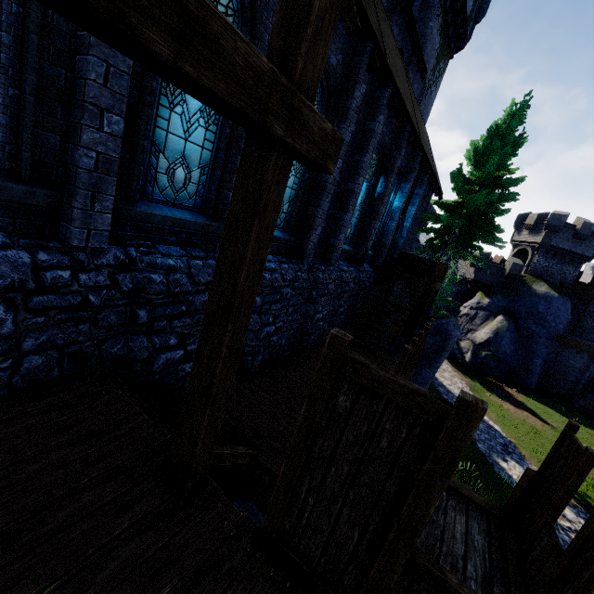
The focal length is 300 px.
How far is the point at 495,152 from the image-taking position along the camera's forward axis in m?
17.0

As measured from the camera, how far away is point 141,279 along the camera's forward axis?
4.72 metres

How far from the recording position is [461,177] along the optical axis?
18.0 meters

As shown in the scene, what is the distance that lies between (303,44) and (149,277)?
393 cm

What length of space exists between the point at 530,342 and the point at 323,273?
3055 centimetres

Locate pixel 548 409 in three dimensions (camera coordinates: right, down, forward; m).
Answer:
(21.40, 9.61, 25.31)

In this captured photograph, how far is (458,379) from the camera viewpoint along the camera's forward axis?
25.4 meters

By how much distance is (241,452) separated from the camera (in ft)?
15.2

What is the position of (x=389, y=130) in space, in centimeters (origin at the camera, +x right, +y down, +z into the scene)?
(354, -639, 1139)

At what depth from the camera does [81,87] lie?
3.46 m

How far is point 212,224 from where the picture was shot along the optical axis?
588 centimetres

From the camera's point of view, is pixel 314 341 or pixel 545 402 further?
pixel 545 402

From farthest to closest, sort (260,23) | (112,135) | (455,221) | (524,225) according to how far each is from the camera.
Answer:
(524,225) → (455,221) → (260,23) → (112,135)

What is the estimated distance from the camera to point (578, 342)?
2889 cm

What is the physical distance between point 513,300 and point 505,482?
23.1 m

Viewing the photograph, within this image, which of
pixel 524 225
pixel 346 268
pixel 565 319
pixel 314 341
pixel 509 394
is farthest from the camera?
pixel 524 225

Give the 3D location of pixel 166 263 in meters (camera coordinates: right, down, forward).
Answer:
(-2.23, -0.58, 5.08)

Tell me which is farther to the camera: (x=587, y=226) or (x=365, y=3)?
(x=587, y=226)

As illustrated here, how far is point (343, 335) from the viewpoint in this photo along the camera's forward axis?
227 cm

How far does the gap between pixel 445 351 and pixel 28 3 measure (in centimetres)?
2101

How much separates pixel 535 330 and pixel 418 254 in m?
20.8

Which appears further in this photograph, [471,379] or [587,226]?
[587,226]

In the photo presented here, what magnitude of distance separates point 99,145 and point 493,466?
67.9 feet
